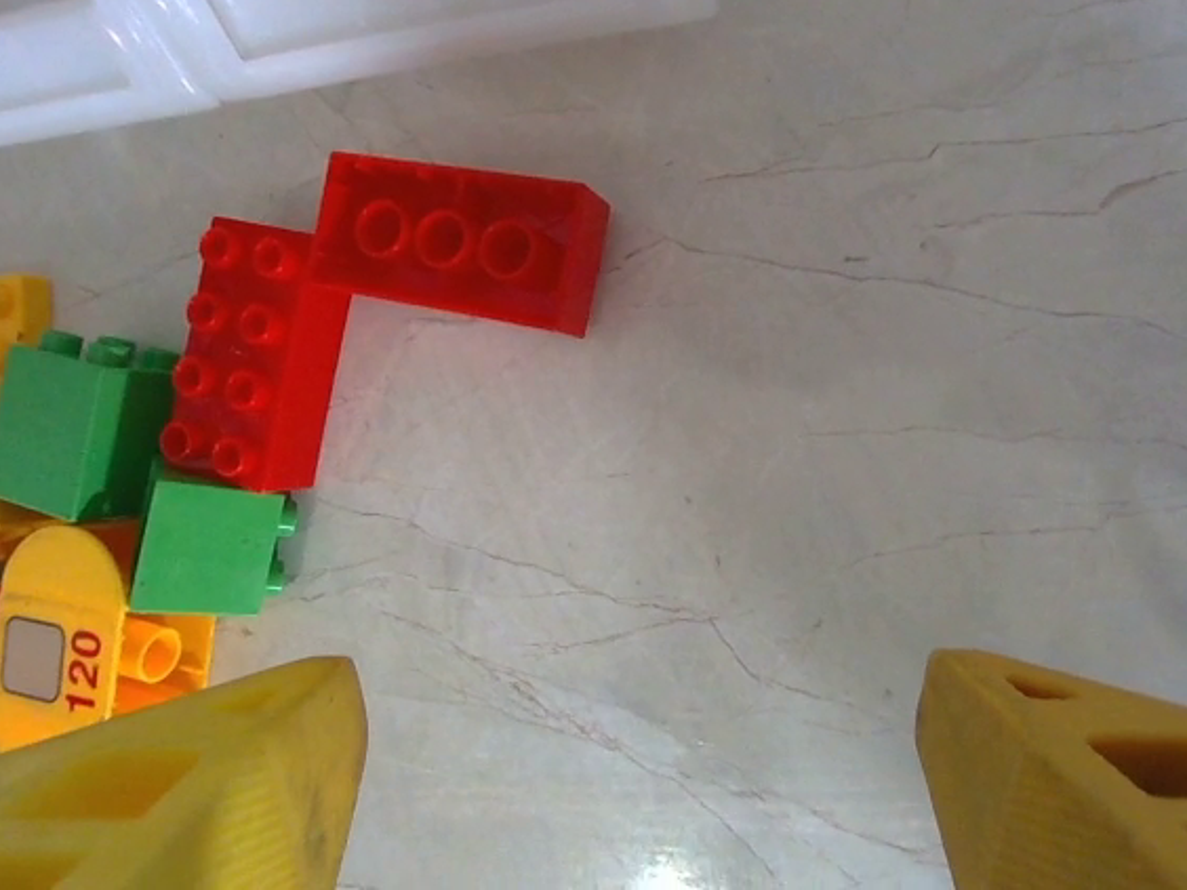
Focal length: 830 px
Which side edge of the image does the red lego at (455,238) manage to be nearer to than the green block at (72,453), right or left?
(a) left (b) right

(b) right

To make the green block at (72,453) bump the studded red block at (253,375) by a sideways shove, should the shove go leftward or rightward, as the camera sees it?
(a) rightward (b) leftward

(a) rightward

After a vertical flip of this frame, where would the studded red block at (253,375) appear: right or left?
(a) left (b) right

(a) left

